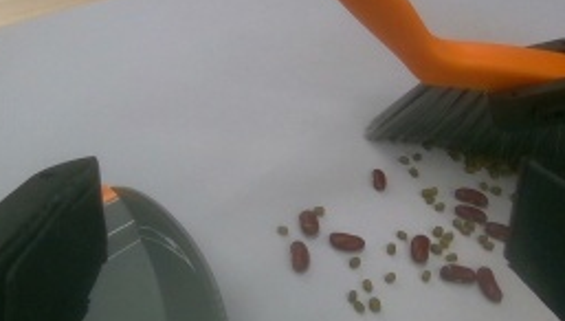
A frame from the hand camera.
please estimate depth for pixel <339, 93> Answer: Approx. 0.319 metres.
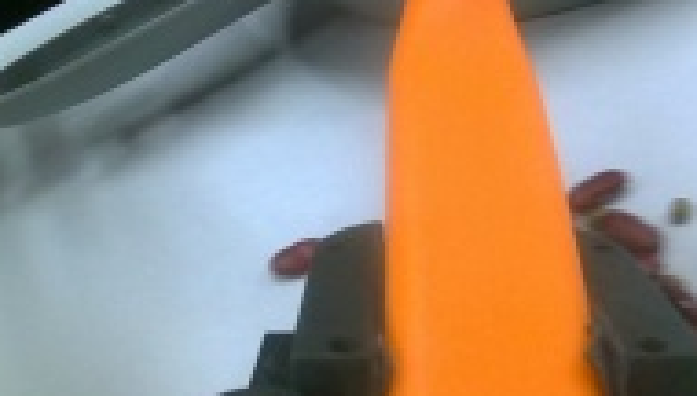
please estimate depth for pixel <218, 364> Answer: Approx. 0.186 metres.
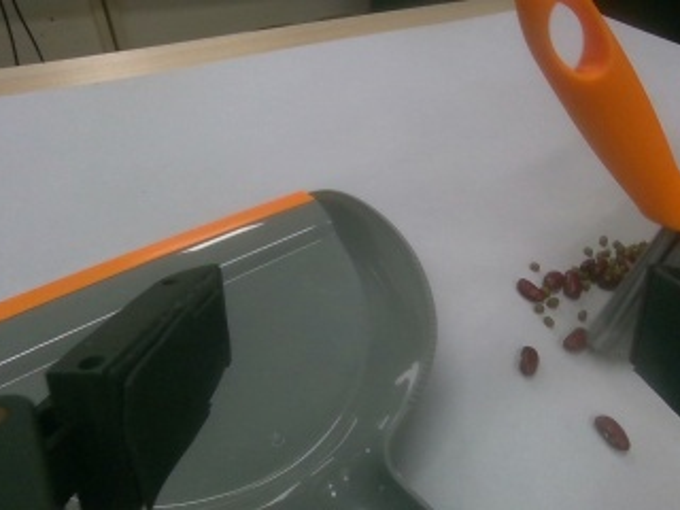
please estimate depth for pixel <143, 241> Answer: Approx. 0.233 metres.
